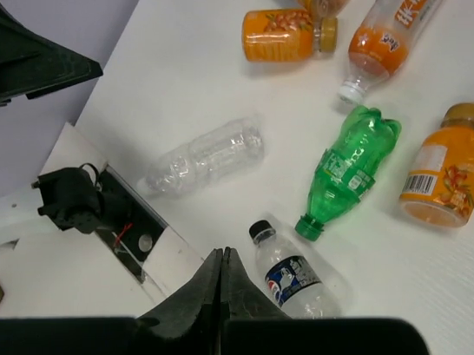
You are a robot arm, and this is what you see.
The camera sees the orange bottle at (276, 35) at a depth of 0.423 m.
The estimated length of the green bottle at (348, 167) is 0.158 m.
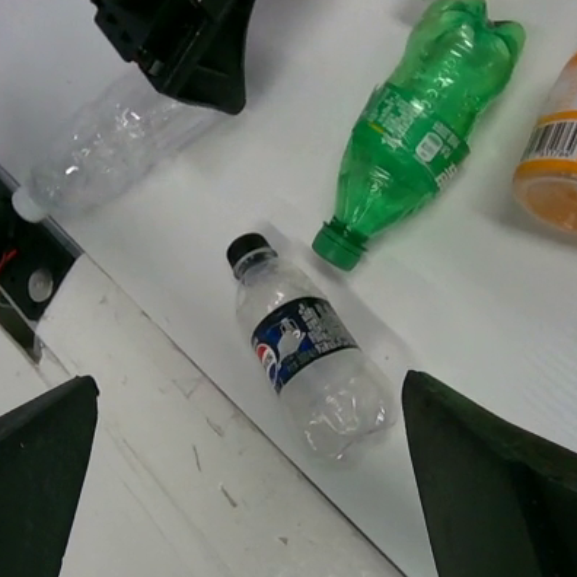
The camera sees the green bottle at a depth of 0.305 m.
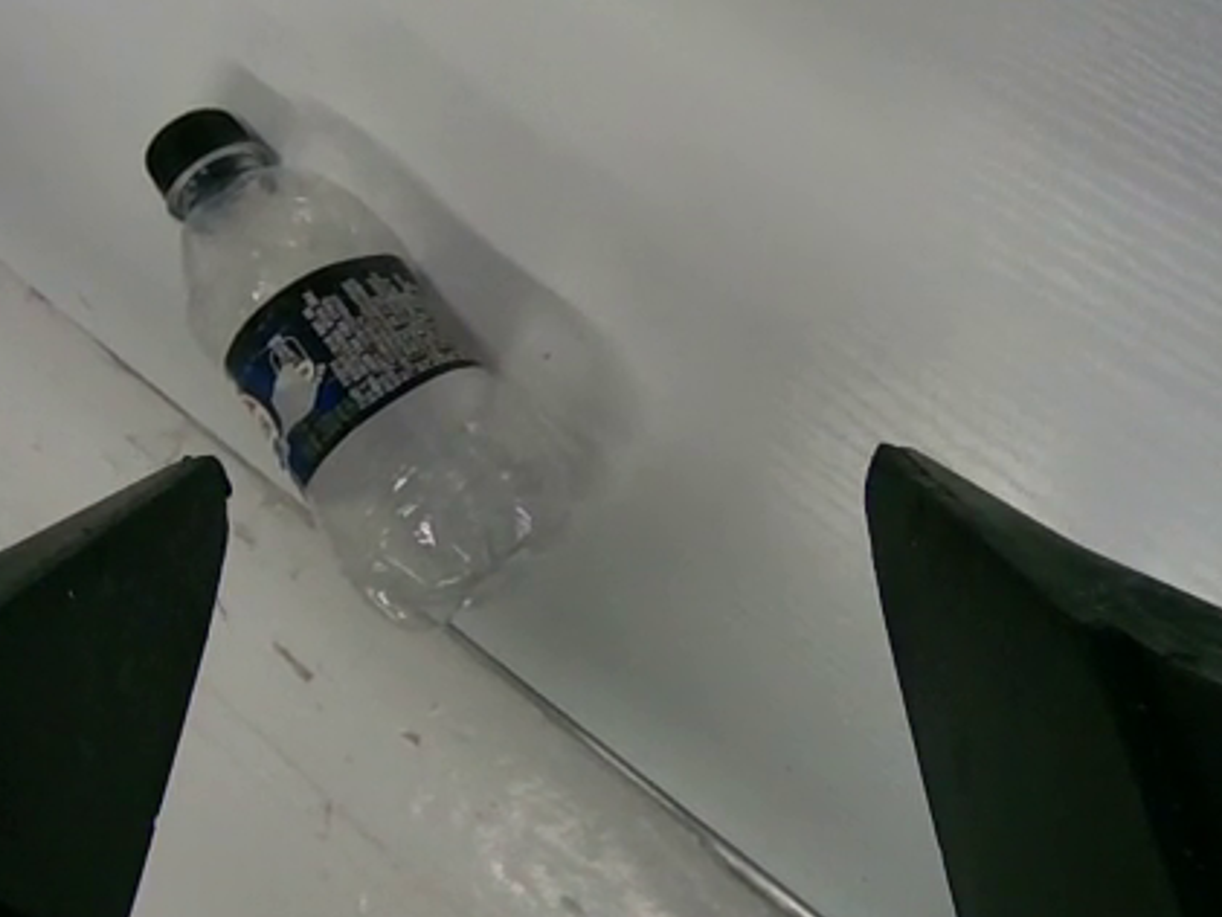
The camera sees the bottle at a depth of 0.272 m.
